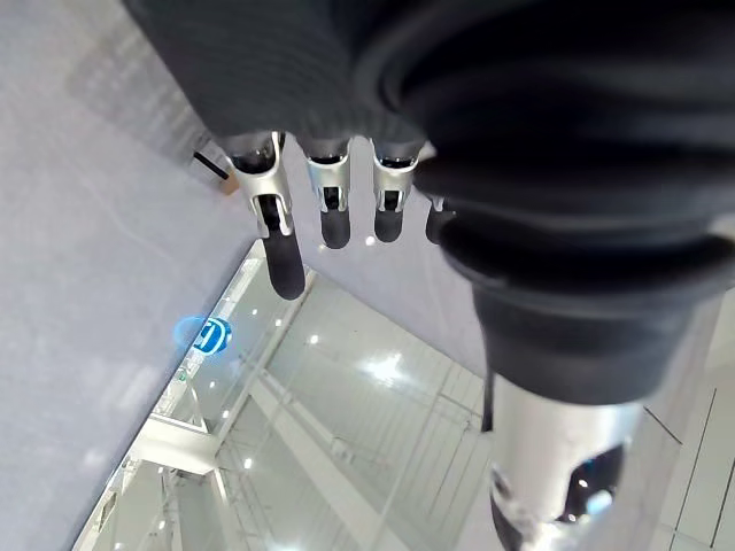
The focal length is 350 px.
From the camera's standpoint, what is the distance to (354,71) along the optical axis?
2.39 inches

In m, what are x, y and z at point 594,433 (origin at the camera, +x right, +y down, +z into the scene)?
(0.048, 0.032, 0.077)

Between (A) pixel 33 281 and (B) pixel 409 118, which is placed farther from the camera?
(A) pixel 33 281

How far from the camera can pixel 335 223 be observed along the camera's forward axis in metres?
0.190

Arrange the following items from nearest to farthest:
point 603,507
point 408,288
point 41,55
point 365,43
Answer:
point 365,43, point 603,507, point 41,55, point 408,288

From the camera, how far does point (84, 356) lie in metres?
0.335

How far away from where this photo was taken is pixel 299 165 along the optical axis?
16.91 inches

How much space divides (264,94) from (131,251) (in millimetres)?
354

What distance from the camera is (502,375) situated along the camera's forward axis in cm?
8.2

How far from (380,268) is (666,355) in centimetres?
45.8

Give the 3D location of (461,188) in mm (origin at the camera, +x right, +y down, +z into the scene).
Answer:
(15, -18, 62)

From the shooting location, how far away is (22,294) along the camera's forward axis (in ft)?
1.002

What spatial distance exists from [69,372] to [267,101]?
39.2 cm

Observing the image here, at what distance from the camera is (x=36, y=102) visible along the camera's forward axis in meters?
0.294

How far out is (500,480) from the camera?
0.344ft

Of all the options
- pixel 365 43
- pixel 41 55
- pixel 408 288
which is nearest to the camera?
pixel 365 43

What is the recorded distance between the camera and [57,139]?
30.6 centimetres

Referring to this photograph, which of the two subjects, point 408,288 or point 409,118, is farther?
point 408,288

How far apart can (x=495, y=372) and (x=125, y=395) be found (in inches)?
16.02

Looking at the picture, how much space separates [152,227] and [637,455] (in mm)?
1339

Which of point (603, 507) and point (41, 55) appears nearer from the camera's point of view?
point (603, 507)

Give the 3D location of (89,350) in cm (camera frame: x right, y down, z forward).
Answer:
(-27.9, 6.1, 33.7)

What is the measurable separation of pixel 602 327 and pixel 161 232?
1.311ft
